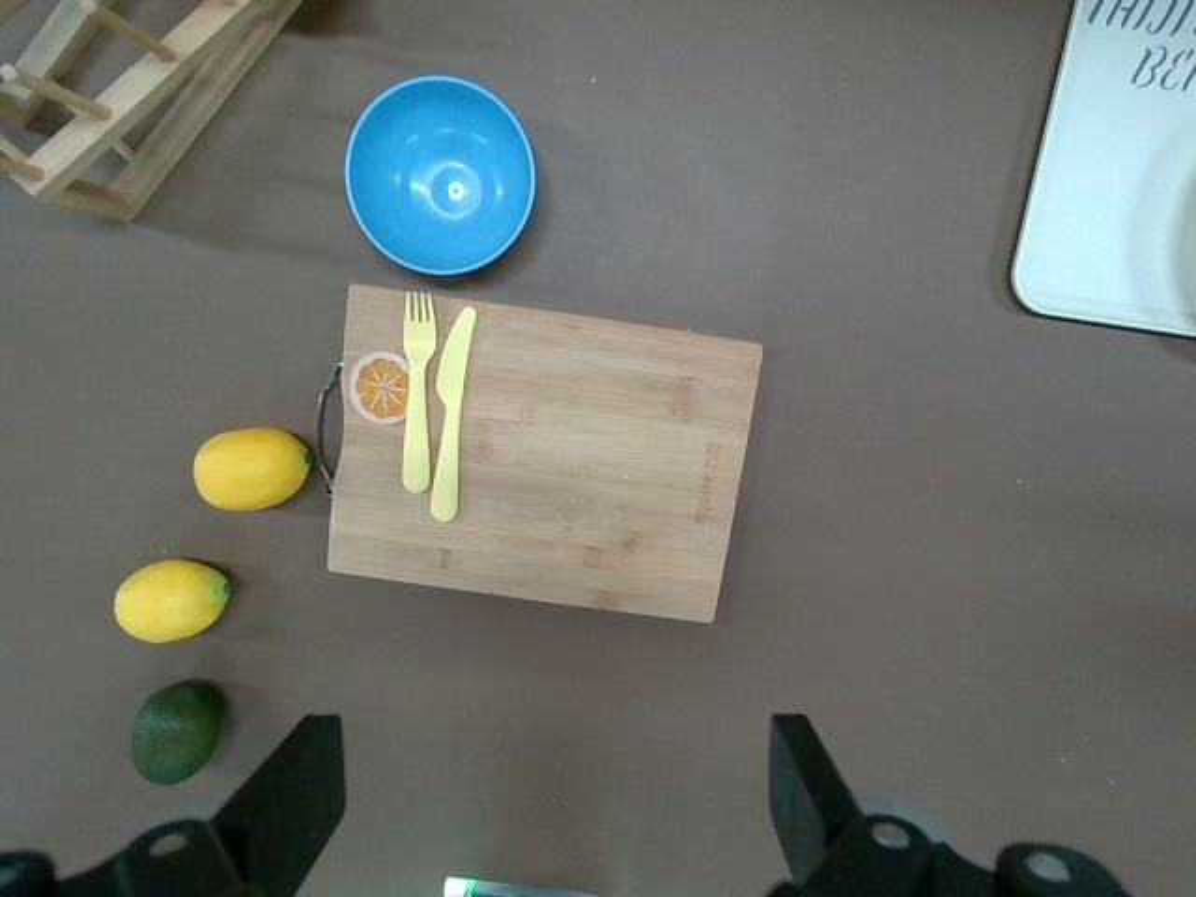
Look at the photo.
From the viewpoint of the camera, is the cutting board @ (604, 428) to the right or left of the orange @ (380, 384)?
Options: right | left
Answer: right
Is the orange @ (380, 384) more than 0.03 m in width?
Options: Yes | No
Answer: Yes
Imagine sliding the yellow knife @ (451, 378) to where the orange @ (380, 384) is: how far left/right, up/down and forward/back does it go, by the camera's axes?
Options: 0.057 m to the right; 0.004 m down; 0.000 m forward | 0.057 m to the left; 0.004 m down; 0.000 m forward
Answer: 0.057 m to the left; 0.004 m down; 0.000 m forward
